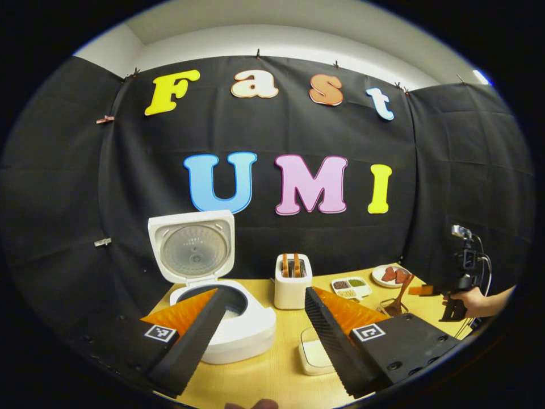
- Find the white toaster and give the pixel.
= [291, 281]
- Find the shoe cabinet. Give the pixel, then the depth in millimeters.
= not in the image
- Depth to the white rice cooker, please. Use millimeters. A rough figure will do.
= 294
